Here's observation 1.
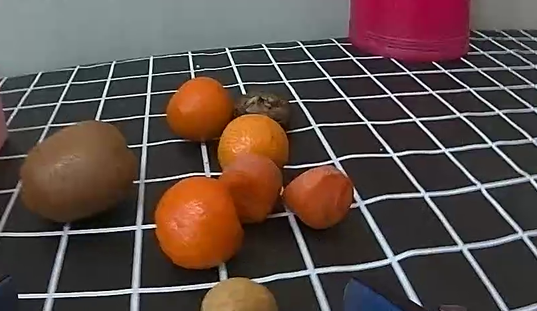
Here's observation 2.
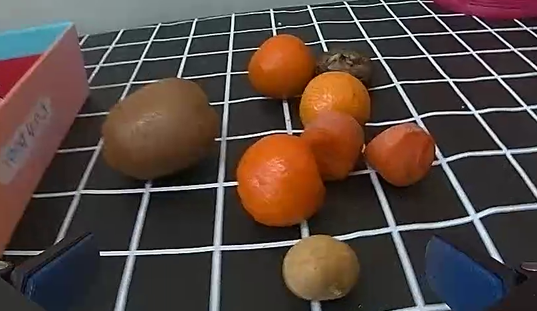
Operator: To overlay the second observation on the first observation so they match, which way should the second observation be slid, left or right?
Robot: left
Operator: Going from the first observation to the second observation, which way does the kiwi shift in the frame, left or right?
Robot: right
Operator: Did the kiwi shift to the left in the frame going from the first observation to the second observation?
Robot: no
